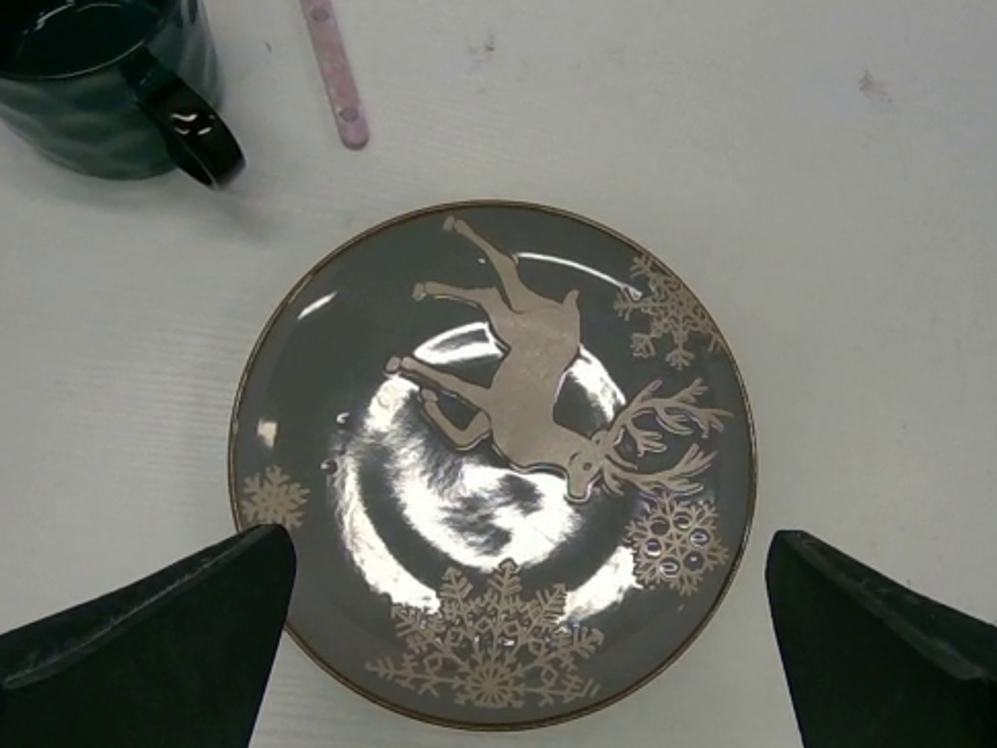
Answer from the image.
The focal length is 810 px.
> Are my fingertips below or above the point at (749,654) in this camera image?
above
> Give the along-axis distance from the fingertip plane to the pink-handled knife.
269 millimetres
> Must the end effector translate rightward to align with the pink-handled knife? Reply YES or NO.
NO
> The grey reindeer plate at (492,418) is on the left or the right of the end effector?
left
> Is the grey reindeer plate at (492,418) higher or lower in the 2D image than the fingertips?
higher
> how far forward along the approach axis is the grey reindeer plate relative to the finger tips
144 millimetres
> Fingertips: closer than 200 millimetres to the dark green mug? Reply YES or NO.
NO
